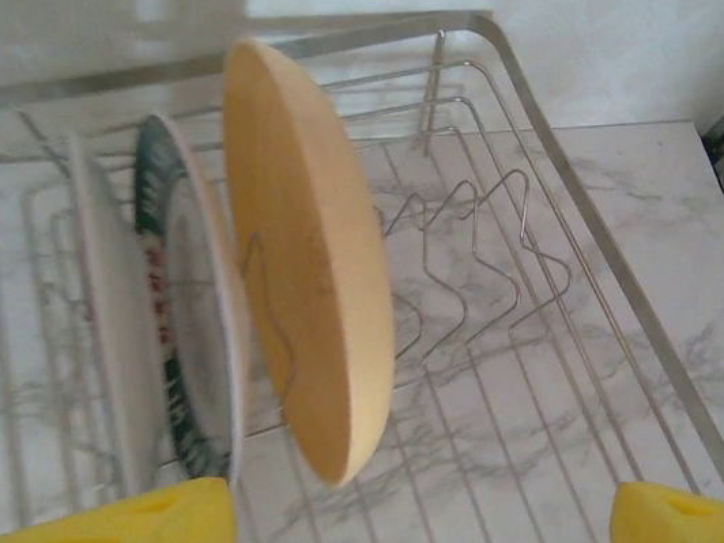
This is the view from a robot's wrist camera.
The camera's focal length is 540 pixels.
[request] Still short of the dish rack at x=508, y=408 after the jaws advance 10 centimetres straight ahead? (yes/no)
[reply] Yes.
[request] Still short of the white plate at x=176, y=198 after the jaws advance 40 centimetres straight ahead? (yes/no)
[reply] No.
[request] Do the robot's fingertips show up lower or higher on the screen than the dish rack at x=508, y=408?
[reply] Lower.
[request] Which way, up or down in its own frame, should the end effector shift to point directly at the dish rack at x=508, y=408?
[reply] Down.
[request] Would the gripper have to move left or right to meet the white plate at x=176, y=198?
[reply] Left.
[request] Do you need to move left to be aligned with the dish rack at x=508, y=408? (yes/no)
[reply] No.
